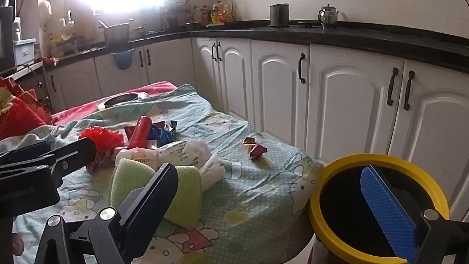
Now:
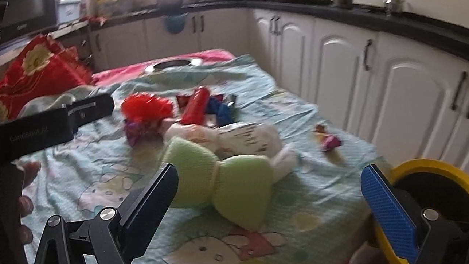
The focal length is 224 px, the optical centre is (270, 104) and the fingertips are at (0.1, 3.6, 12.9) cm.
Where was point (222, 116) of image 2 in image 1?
[163, 139]
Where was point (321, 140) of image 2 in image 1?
[249, 150]
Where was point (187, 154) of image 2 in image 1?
[133, 171]
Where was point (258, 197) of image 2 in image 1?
[191, 199]
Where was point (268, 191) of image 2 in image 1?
[200, 195]
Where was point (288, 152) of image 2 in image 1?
[213, 161]
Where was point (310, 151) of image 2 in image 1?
[241, 161]
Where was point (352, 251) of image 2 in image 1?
[299, 245]
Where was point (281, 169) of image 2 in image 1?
[209, 176]
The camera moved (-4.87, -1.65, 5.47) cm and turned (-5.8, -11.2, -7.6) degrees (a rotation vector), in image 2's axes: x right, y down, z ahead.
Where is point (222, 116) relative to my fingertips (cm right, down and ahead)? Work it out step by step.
In image 1: (163, 139)
Lens distortion: too large to triangulate
Estimated depth ≈ 37.2 cm
Right of the camera = (x − centre x) × depth / focal length = (222 − 270) × 37.2 / 224 = -8.0 cm
Down from the camera = (y − centre y) × depth / focal length = (116 − 104) × 37.2 / 224 = 2.0 cm
From the fingertips = (right, down, depth) − fingertips = (-8.0, 2.0, 37.2) − (0.1, 3.6, 12.9) = (-8.1, -1.6, 24.3) cm
Between the fingers? no
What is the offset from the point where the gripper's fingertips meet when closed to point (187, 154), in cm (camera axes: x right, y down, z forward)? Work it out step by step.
In image 1: (133, 171)
Lens distortion: too large to triangulate
Estimated depth ≈ 22.8 cm
Right of the camera ≈ -8.9 cm
Down from the camera ≈ 5.4 cm
From the fingertips = (right, down, depth) − fingertips = (-8.9, 5.4, 22.8) − (0.1, 3.6, 12.9) = (-9.0, 1.8, 9.9) cm
Between the fingers? no
